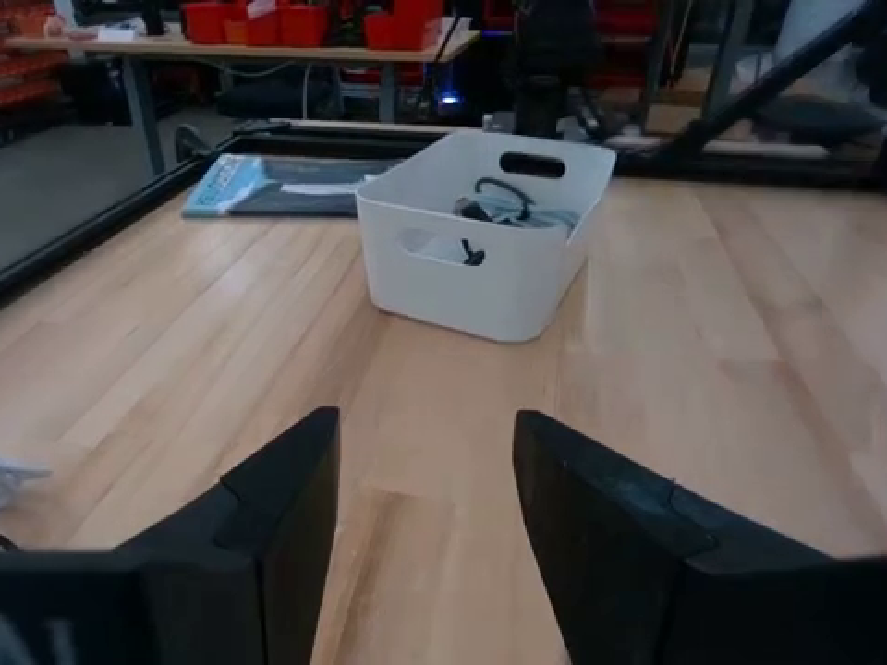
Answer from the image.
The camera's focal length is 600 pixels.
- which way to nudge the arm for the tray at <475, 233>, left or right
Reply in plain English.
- From what I can see, right.
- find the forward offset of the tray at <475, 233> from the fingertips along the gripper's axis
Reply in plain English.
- Around 259 millimetres to go.
